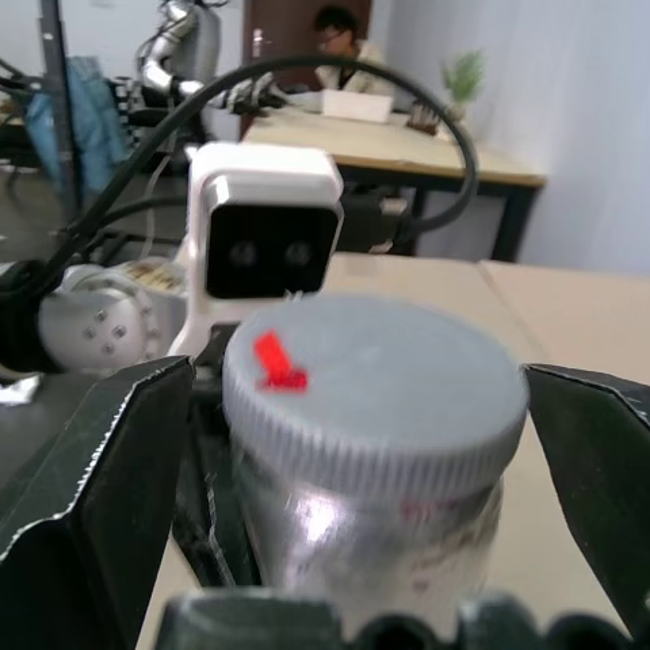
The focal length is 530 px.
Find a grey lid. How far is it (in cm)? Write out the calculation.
Pixel: (410, 412)
Opposite edges: (224, 370), (522, 425)
Span in pixels = √((522 - 224)² + (425 - 370)²) = 303 px
Actual span ≈ 5.1 cm
Distance from the camera = focal length × actual span / span in pixels = 530 × 5.1 / 303 = 8.9 cm
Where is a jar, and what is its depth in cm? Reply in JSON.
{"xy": [369, 470], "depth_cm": 7.5}
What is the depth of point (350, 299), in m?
0.131
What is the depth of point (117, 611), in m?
0.064
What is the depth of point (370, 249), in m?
0.196
